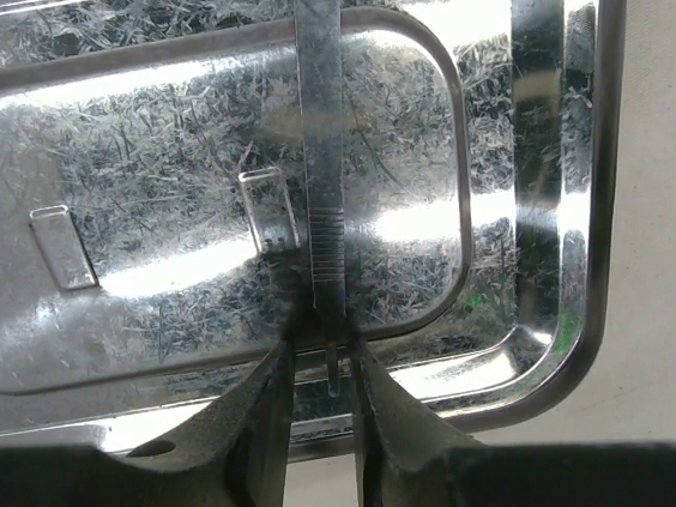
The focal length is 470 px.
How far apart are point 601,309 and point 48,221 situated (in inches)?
6.63

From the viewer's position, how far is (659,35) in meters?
0.122

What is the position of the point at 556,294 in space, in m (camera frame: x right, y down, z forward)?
(0.070, 0.013, 0.146)

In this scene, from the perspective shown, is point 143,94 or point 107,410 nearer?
point 143,94

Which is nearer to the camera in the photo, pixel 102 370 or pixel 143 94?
pixel 143 94

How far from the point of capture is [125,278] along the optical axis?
0.139 m

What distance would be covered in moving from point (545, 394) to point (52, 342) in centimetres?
16.0

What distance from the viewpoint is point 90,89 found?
0.121 m

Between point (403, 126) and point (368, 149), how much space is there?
0.43 inches

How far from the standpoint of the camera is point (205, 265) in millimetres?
138

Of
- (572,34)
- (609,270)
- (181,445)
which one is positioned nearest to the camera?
(181,445)

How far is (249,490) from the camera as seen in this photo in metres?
0.083

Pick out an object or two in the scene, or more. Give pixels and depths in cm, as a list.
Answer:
- thin flat scalpel-like handle (321,158): 12.9 cm
- tray (538,216): 13.6 cm

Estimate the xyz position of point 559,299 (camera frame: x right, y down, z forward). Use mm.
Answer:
(71, 15, 146)

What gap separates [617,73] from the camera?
12.1 centimetres

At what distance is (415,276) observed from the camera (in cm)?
14.2

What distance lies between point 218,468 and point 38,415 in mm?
125

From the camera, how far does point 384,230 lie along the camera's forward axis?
0.448 feet
